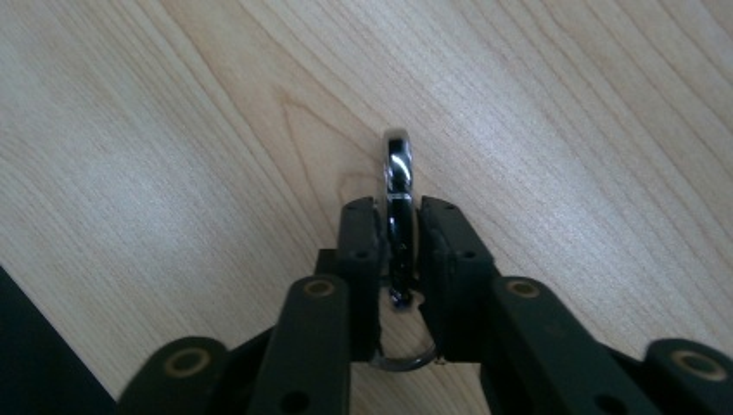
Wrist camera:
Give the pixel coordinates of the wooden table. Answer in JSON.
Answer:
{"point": [560, 130]}
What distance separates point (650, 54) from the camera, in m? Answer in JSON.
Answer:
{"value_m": 0.108}
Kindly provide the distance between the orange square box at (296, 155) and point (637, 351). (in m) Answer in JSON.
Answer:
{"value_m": null}
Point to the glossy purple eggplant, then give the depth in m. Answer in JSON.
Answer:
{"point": null, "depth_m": null}
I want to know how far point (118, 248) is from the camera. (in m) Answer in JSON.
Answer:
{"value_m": 0.114}
